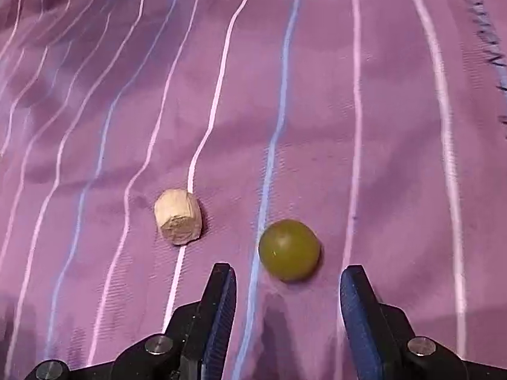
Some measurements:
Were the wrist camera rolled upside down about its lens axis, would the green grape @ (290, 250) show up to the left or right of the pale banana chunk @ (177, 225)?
left
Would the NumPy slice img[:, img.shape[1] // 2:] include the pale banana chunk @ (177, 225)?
no
